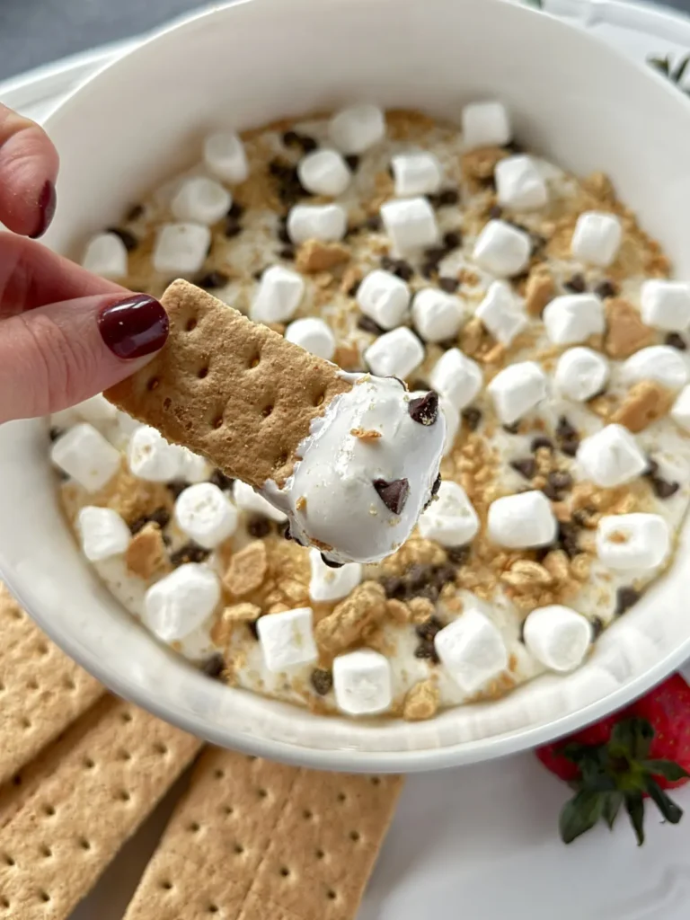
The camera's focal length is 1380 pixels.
A straight line from the mini marshmallow at <471, 650> to the graham cracker at <228, 387> would be 9 centimetres long.
Seen from the camera, of the mini marshmallow at <471, 650> and the graham cracker at <228, 387> the further one is the mini marshmallow.
Relative to the camera, the surface at <348, 225> sits at a depth of 36 centimetres.
The surface at <288, 73> has a depth from the camera of 35 centimetres.
The camera is separated from the surface at <685, 565> by 33 centimetres.
Measured from the camera, the surface at <121, 757> is 33 centimetres away.
